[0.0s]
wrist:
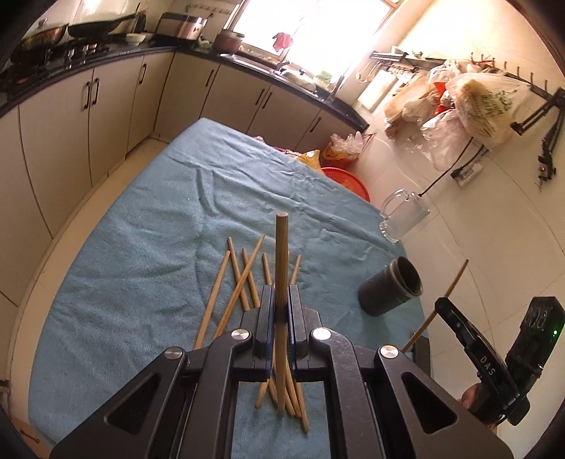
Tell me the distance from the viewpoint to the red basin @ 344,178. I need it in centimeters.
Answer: 102.3
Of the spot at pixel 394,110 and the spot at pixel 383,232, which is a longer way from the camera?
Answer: spot at pixel 394,110
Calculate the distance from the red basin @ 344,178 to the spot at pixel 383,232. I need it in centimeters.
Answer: 50.6
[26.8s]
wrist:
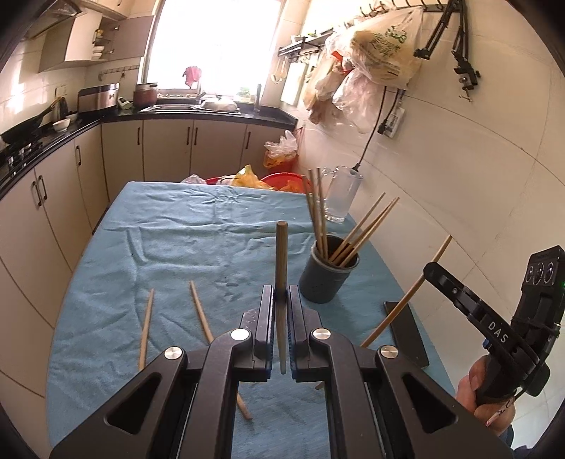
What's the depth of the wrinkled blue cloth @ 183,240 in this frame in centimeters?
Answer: 41.5
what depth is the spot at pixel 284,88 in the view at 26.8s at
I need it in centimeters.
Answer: 152.0
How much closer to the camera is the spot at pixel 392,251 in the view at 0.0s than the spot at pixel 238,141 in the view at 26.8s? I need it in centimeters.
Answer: 82.9
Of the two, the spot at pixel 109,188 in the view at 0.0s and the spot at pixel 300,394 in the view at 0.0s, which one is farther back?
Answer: spot at pixel 109,188 in the view at 0.0s
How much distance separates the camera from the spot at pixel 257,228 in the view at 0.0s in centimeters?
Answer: 35.7
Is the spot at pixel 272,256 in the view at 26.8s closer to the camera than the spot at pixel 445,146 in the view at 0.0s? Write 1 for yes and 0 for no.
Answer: 1
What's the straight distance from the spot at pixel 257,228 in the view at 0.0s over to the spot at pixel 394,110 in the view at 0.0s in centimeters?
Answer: 105.7
